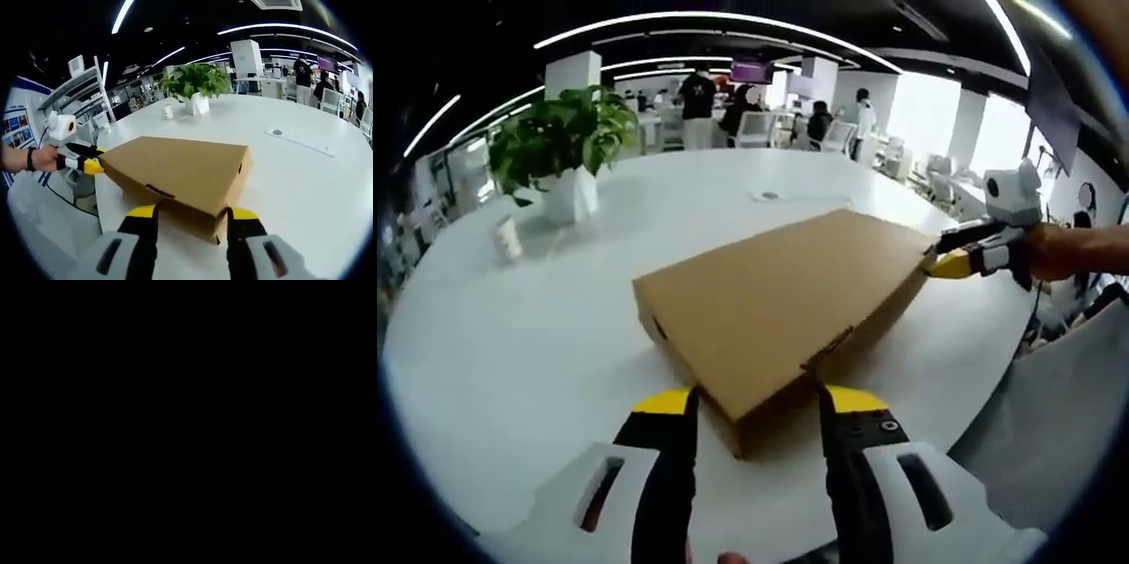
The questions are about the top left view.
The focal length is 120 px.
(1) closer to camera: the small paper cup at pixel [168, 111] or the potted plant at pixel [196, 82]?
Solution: The potted plant
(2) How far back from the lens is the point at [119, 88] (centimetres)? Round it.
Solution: ~490 cm
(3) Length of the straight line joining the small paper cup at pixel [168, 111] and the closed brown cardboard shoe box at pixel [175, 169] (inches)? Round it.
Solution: ~26 in
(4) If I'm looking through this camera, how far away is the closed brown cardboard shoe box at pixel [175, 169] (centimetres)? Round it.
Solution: ~14 cm
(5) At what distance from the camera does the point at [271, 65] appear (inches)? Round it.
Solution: ~159 in
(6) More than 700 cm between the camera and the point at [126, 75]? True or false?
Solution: False
